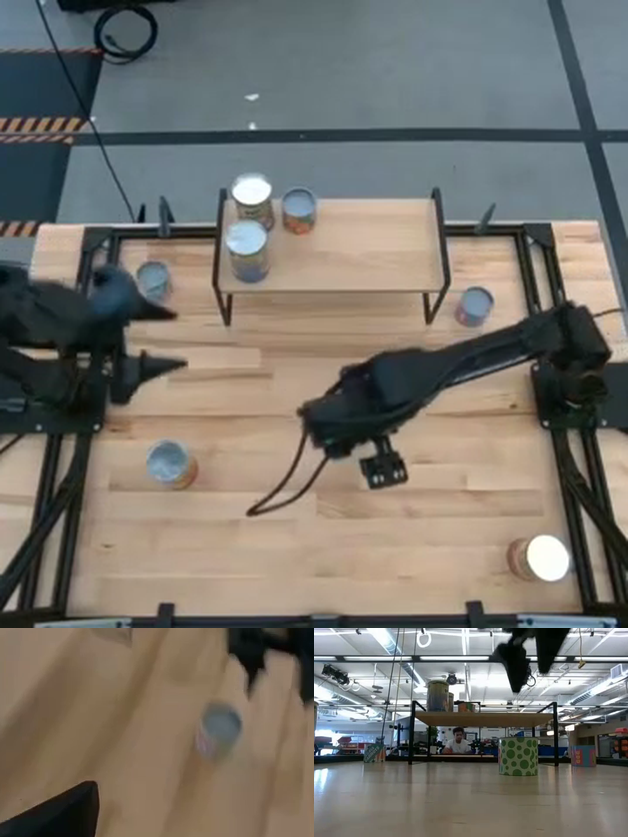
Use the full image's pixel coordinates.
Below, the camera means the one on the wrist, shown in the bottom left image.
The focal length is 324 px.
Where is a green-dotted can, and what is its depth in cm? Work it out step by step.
Location: (218, 727)
Opposite edges: (206, 757), (229, 705)
Size in pixels = √((229 − 206)² + (757 − 705)²) = 57 px
Actual size ≈ 8.8 cm
Depth = focal length × actual size / size in pixels = 324 × 8.8 / 57 = 50.0 cm
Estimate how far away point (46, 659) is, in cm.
36.2
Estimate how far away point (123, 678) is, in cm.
56.2
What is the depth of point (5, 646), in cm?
36.1
